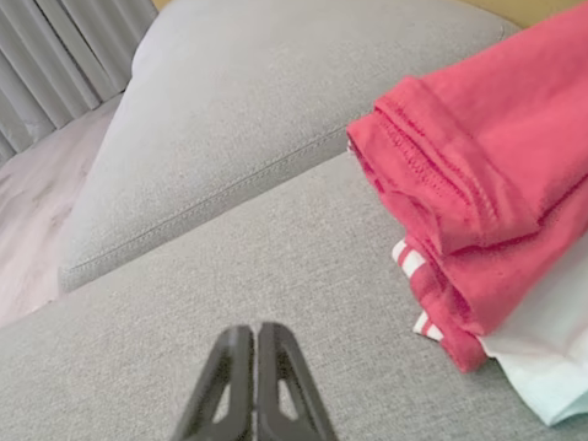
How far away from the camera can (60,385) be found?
0.309 meters

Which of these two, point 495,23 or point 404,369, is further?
point 495,23

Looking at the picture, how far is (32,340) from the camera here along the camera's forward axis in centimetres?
38.8

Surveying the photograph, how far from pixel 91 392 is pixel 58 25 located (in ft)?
11.878

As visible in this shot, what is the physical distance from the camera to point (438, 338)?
0.694 feet

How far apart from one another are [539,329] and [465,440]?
4.0cm

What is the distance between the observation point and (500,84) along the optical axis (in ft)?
0.735

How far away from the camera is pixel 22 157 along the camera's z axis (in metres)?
3.395

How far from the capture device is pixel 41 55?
138.76 inches

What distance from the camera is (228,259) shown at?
0.347 meters

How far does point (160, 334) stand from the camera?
1.003ft

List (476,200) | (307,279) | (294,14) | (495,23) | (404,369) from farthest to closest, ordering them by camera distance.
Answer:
(294,14)
(495,23)
(307,279)
(404,369)
(476,200)

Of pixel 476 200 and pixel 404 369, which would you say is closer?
pixel 476 200

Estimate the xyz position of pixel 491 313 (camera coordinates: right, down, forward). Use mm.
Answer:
(57, 28, 179)

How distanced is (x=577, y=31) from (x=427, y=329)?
0.379 feet

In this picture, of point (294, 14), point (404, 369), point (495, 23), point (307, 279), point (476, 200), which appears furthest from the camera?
point (294, 14)

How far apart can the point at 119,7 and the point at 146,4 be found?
6.00 inches

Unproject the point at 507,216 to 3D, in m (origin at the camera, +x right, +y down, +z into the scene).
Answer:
(0.062, -0.001, 0.184)

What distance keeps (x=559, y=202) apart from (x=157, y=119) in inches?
26.96

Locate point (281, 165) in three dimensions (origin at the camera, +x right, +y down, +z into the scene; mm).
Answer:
(-13, -52, 595)

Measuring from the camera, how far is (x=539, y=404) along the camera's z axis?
6.82 inches

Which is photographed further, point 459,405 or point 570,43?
point 570,43

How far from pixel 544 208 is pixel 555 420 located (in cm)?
6.1
